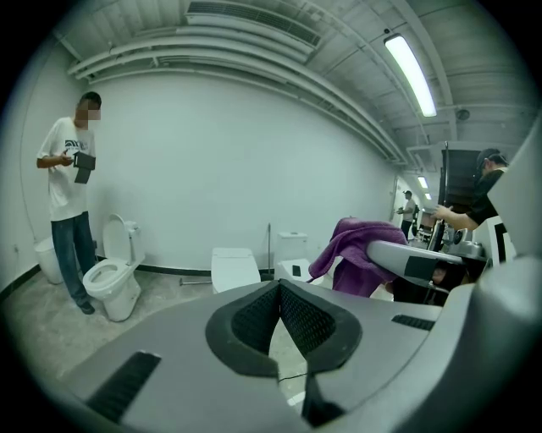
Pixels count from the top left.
Operator: What's the z-distance of pixel (279, 334) from the camera? Round it.
Robot: Depth: 0.9m.
Operator: Work out how far pixel (283, 276) is from the camera's viewpoint. Round it.
Robot: 1.3m or so.
Operator: How much distance separates the camera from pixel (347, 178)? Round it.
Robot: I'd say 2.1m.
Operator: What's the camera depth reading for pixel (284, 216)? Round it.
Robot: Close to 1.7m.
